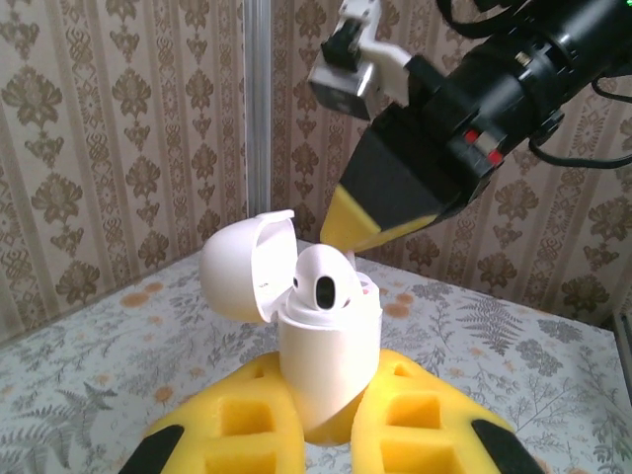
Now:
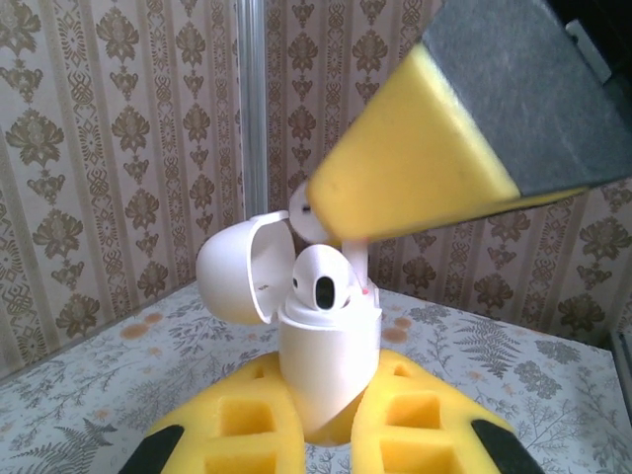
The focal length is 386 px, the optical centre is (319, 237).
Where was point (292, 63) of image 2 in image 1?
[299, 30]
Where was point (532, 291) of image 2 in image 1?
[536, 271]
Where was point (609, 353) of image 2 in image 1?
[611, 333]
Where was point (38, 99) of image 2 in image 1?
[34, 55]
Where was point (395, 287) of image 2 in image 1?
[398, 264]
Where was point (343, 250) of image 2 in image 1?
moved
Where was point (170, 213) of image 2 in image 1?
[171, 182]
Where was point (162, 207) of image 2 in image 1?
[163, 176]
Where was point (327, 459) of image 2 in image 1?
hidden
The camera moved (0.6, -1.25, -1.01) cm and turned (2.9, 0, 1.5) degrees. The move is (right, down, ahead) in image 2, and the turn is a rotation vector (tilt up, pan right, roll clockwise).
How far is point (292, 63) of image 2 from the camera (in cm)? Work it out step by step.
Same point in image 1: (299, 30)
Lens distortion: small
Without the rotation = (299, 30) rotated by (-2.9, 0, -1.5) degrees = (294, 55)
Shift in y = 55 - 63 = -8 px, too small to triangulate
Estimated depth: about 77.3 cm
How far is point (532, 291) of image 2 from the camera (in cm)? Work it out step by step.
Same point in image 1: (536, 271)
Lens distortion: small
Without the rotation = (536, 271) rotated by (-2.9, 0, -1.5) degrees = (538, 285)
Shift in x = 538 - 532 = 6 px, too small to triangulate
Estimated depth: about 68.0 cm
